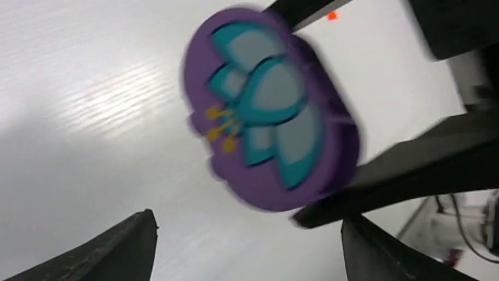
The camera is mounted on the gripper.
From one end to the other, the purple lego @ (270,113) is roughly 2.5 in.
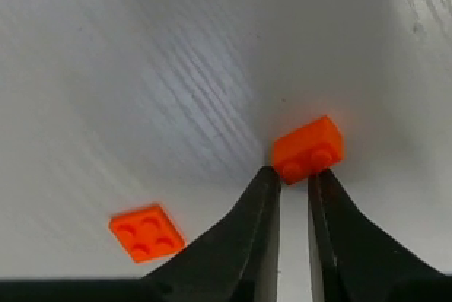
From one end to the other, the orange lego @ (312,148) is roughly 0.7 in.
